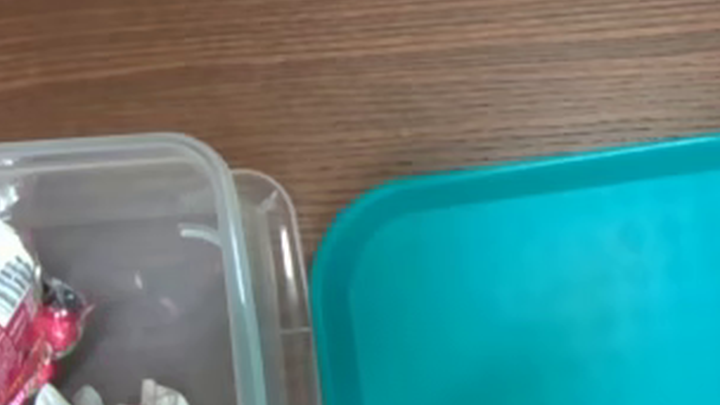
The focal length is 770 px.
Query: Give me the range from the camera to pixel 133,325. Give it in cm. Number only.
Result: 35.0
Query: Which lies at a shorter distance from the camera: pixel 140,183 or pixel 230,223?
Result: pixel 230,223
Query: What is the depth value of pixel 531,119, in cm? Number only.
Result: 34.4
